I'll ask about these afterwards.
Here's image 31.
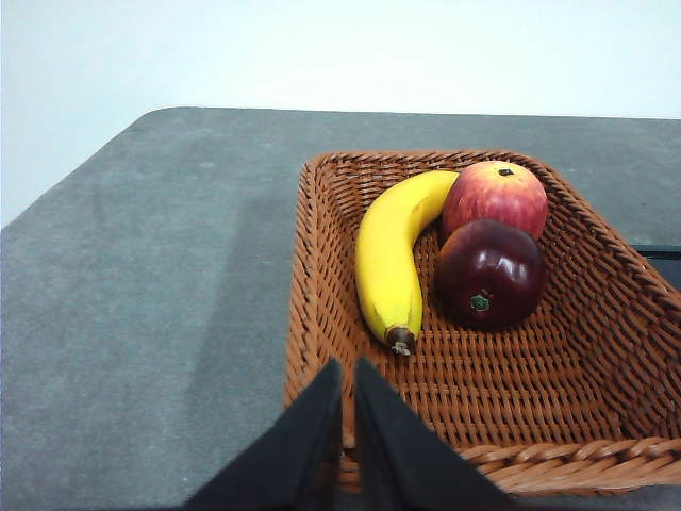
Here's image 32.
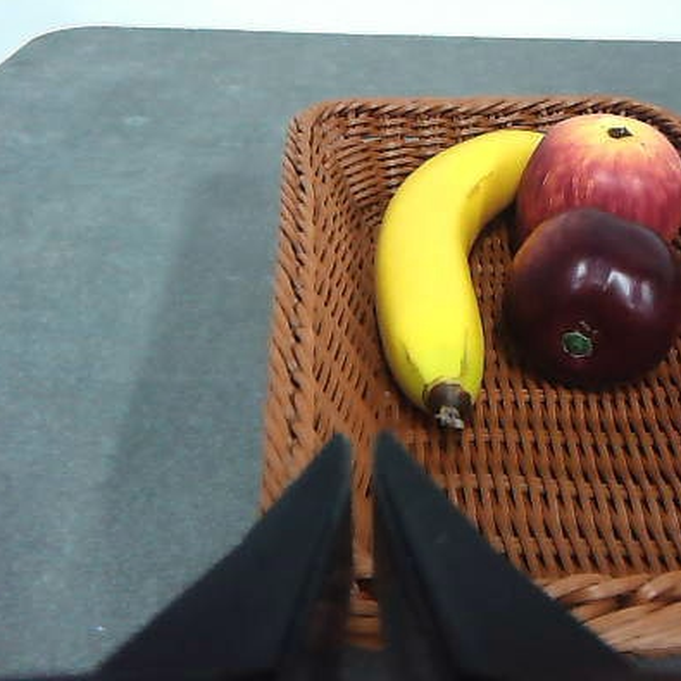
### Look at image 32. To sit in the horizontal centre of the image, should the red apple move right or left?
Left

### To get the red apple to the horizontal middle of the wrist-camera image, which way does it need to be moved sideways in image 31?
Left

